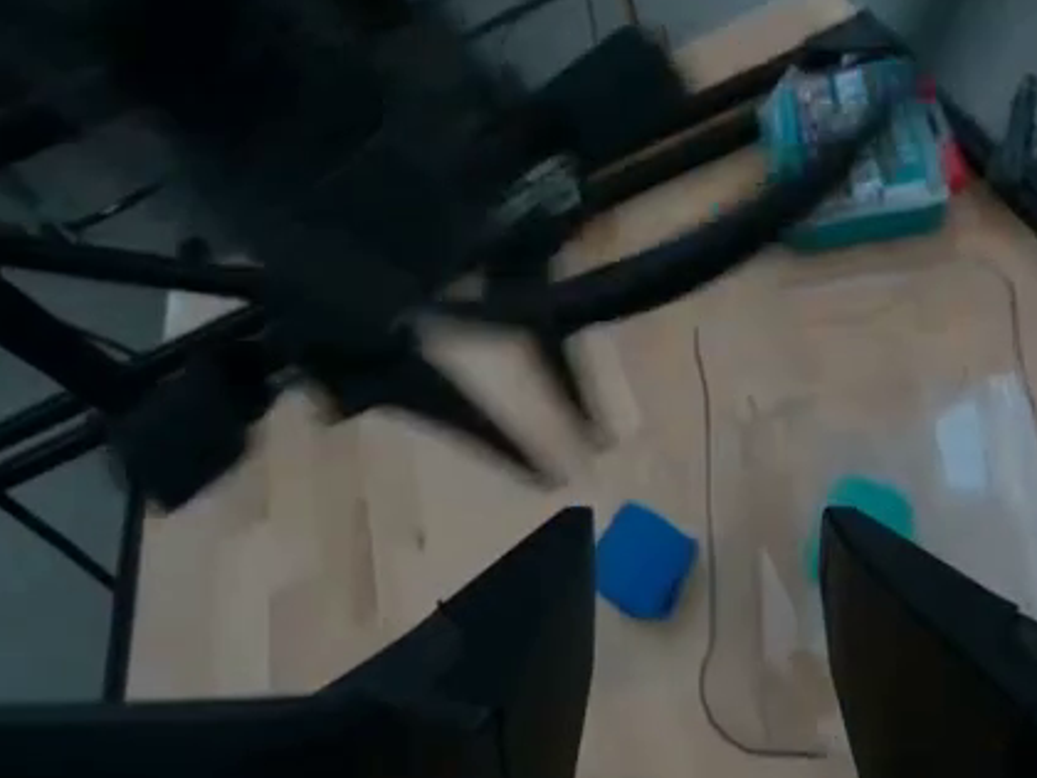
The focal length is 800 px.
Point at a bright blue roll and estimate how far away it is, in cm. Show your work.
Position in the image: (645, 549)
Opposite edges: (619, 607), (663, 519)
Size in the image = √((663 - 619)² + (607 - 519)²) = 98 px
Physical size ≈ 5.6 cm
Depth = focal length · physical size / size in the image = 800 · 5.6 / 98 = 45.7 cm
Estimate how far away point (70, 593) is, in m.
1.707
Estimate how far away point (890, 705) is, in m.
0.078
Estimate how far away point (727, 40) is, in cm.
79.0
